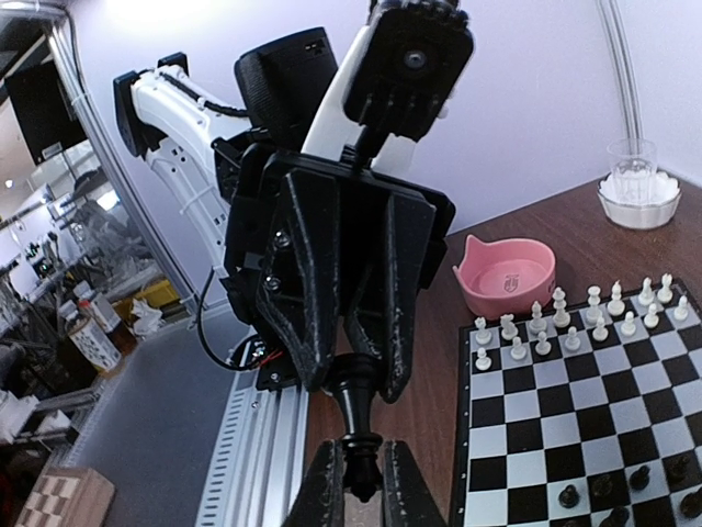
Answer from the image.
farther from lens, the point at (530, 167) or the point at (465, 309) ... the point at (530, 167)
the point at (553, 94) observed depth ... 59.3 cm
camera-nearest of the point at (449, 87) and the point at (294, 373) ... the point at (449, 87)
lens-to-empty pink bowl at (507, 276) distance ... 47.0 cm
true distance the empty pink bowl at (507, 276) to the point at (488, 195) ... 25.9 cm
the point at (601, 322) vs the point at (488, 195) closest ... the point at (601, 322)
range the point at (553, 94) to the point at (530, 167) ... 15.2 cm
